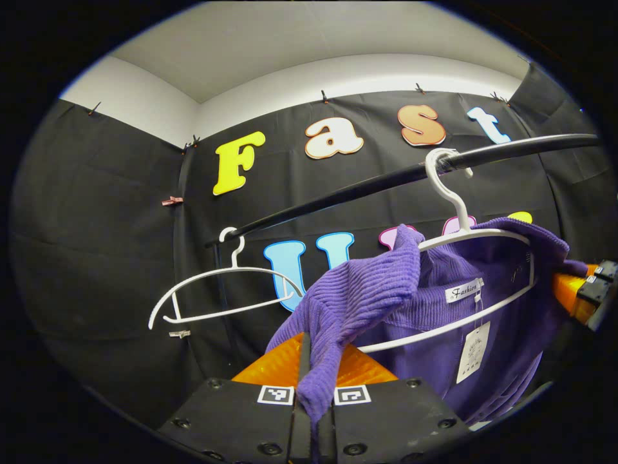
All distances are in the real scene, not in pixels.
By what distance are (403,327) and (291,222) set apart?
0.620m

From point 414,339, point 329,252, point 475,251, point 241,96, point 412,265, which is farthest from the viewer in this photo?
point 241,96

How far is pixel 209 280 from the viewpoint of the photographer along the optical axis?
32.04 inches

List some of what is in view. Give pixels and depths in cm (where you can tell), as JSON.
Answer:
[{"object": "purple sweater", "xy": [433, 363]}, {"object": "rail", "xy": [391, 176], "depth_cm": 21.1}]

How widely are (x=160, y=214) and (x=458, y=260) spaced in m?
1.138

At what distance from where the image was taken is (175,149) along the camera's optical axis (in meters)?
0.970

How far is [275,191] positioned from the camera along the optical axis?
0.791 metres

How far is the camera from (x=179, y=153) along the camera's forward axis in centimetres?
100.0

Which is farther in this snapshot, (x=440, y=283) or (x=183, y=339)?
(x=183, y=339)

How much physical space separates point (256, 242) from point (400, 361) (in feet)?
2.294

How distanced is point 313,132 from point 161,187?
832 mm

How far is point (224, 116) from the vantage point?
1313mm

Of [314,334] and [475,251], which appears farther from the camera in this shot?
[475,251]

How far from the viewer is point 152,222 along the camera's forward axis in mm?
794

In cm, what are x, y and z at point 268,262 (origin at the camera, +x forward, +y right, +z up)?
(74.9, -15.3, -12.9)

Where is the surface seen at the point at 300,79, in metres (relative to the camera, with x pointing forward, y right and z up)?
(1.164, -0.070, 1.325)

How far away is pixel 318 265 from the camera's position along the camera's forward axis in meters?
0.691

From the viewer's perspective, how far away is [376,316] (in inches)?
3.90
